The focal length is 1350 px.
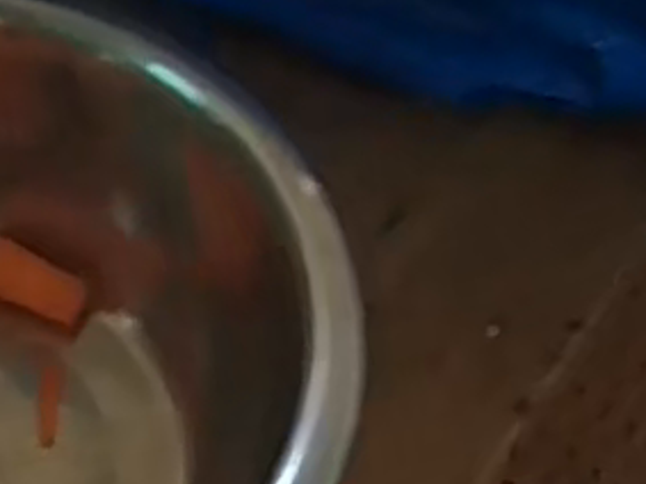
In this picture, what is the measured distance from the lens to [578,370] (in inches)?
32.02

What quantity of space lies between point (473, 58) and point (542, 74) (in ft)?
0.079

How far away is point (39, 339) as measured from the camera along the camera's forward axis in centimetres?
43.8

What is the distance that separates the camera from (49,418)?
0.420 m

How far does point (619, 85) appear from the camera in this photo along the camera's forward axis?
0.509 meters

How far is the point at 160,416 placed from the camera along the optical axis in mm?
422

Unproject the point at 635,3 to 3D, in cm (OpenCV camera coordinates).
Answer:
(10.1, -7.9, 48.6)

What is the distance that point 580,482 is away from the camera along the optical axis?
76.9 cm

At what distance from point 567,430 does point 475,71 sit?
1.097 feet

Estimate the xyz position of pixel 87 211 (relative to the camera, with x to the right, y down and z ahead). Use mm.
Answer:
(-80, -11, 456)

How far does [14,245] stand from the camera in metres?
0.452

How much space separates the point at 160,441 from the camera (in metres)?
0.417

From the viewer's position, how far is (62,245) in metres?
0.454

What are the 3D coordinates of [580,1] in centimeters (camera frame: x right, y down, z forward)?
(8.4, -8.0, 48.4)
